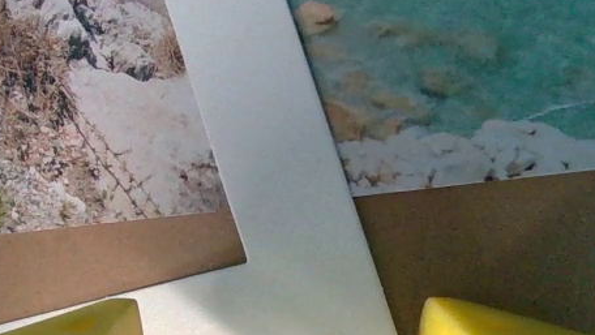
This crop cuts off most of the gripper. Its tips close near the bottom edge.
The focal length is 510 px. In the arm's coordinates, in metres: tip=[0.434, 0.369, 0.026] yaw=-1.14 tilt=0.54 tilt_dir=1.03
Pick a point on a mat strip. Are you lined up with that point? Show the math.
Mat strip: at (248, 144)
Where the gripper would land: (296, 306)
Offset right in the image ≈ -0.009 m
Offset up in the image ≈ 0.033 m
Image right, in the arm's axes = (cos(yaw), sin(yaw)) = (cos(-1.14), sin(-1.14)) = (0.418, -0.909)
Image up, in the arm's axes = (-sin(yaw), cos(yaw)) = (0.909, 0.418)
Move = offset right × image right + offset up × image up = -0.009 × (0.418, -0.909) + 0.033 × (0.909, 0.418) = (0.026, 0.022) m
New position = tip + move = (0.434, 0.369) + (0.026, 0.022) = (0.460, 0.391) m
Distance to move = √(0.026² + 0.022²) = 0.034 m
Lined up (within 0.02 m)? 0.034 ≥ 0.02, so no
